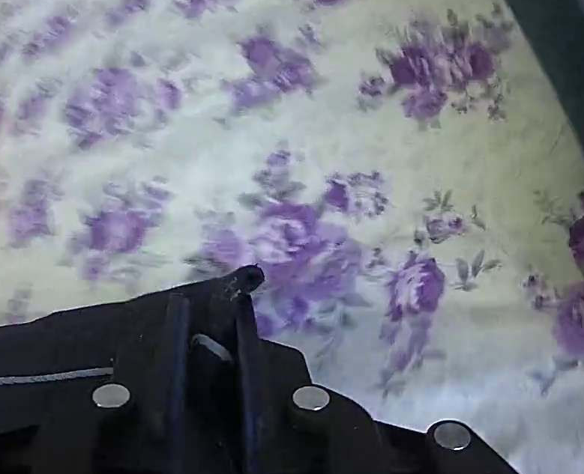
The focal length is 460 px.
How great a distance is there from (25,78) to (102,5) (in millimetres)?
92

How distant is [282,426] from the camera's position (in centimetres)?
7.9

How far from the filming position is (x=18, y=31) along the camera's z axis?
365 mm

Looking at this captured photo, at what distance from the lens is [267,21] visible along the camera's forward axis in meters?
0.215

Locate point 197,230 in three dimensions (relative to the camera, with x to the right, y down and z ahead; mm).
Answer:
(-39, -3, 187)

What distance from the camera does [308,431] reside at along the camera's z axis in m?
0.078

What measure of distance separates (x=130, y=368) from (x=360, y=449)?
1.90 inches

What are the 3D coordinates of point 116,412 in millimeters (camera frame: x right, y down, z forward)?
(-30, 32, 73)

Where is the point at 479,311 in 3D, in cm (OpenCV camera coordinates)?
(5.7, 2.3, 13.0)

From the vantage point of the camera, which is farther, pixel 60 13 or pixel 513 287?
pixel 60 13

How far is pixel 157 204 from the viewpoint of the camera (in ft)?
0.659

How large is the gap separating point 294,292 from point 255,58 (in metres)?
0.116

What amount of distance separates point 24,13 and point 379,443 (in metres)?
0.482

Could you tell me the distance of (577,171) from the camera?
0.422 feet

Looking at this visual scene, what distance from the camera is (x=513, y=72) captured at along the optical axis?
14.9 centimetres

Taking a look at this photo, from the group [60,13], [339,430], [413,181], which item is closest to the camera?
[339,430]

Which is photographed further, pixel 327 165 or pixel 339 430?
pixel 327 165

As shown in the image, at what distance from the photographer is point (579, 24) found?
0.120 metres

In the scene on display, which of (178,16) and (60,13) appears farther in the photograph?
(60,13)

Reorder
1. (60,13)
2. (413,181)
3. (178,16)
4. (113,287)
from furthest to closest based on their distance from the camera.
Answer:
(60,13) → (178,16) → (113,287) → (413,181)

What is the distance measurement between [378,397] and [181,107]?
163 millimetres

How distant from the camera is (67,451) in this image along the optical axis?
61mm
